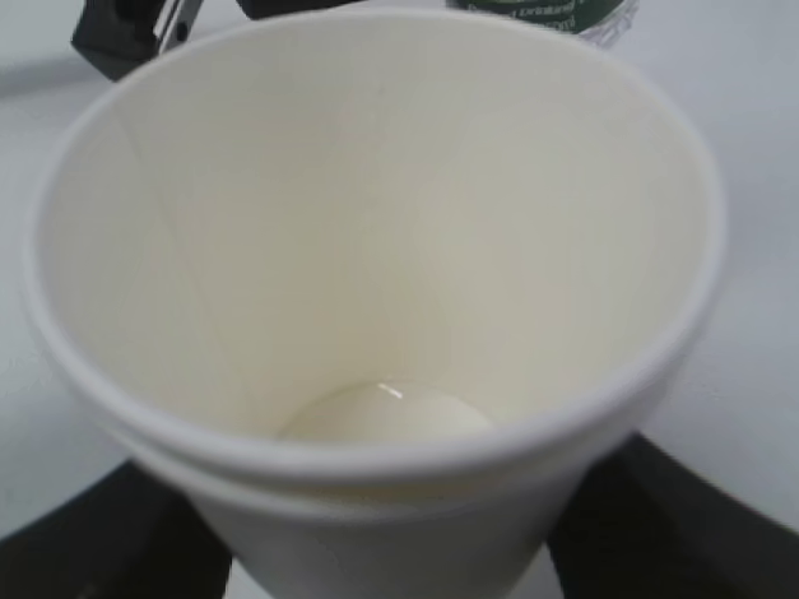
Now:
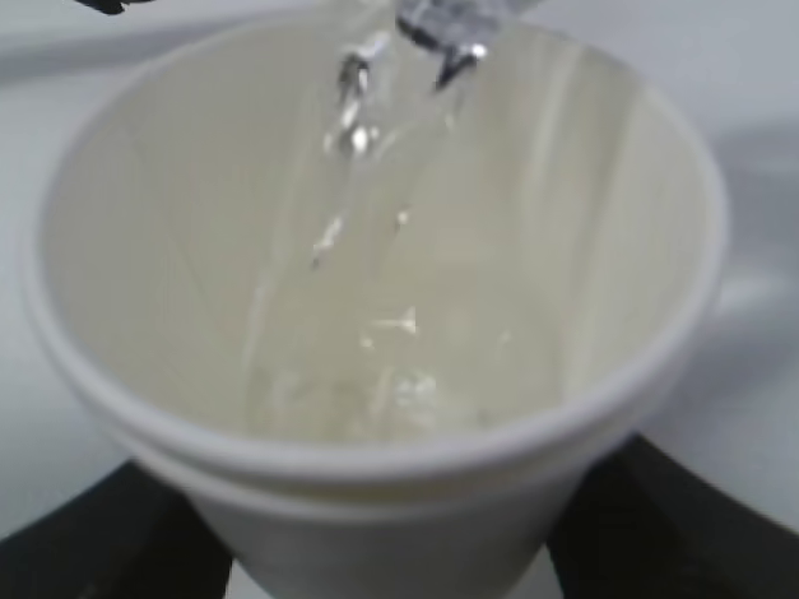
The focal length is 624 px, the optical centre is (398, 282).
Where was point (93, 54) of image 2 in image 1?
[0, 85]
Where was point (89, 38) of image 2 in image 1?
out of view
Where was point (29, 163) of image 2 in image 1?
out of view
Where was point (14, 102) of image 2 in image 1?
out of view
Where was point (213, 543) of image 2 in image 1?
on the gripper
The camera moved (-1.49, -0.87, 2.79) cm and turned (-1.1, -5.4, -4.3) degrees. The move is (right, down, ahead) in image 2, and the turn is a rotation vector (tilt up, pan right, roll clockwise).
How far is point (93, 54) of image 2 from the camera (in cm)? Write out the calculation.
In image 1: (0, 85)
Lens distortion: small
With the camera's turn undone = (0, 85) rotated by (1.1, 5.4, 4.3) degrees = (91, 56)
Parallax in x = 91 - 93 = -2 px, too small to triangulate
Depth ≈ 36.6 cm
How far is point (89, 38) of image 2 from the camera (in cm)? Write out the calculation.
In image 1: out of view, so can't triangulate
Depth ≈ 38.4 cm
